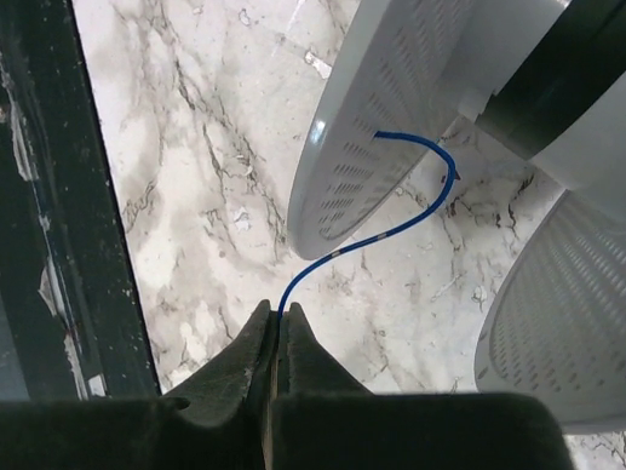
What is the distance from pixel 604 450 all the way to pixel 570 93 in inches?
8.08

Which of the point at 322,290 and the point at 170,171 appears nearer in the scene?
the point at 322,290

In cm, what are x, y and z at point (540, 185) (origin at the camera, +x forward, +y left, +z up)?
(22.9, -10.9, 2.3)

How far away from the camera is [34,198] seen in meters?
0.333

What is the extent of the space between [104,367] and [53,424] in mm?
344

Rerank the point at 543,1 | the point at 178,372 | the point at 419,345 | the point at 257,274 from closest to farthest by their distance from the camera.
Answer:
the point at 543,1 → the point at 419,345 → the point at 257,274 → the point at 178,372

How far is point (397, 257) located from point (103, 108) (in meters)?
0.208

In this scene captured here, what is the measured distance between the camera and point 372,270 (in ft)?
0.858

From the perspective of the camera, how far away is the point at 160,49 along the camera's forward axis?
283 millimetres

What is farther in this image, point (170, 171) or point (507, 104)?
point (170, 171)

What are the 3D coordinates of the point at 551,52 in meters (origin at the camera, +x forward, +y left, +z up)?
(0.113, -0.056, 0.043)

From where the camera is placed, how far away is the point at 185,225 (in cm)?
29.6

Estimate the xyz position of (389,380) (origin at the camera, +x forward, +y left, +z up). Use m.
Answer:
(0.268, -0.043, -0.083)

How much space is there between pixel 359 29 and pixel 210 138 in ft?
0.708

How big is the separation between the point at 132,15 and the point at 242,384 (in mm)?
276

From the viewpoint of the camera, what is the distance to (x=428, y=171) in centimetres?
24.4

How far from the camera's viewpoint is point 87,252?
1.068ft

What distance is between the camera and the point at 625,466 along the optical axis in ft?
0.767

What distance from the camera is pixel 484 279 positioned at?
9.55 inches

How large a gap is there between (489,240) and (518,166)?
3.8 cm

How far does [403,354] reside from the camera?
0.862 ft

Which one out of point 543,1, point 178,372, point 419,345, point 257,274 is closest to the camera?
point 543,1

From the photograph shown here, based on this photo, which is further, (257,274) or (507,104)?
(257,274)
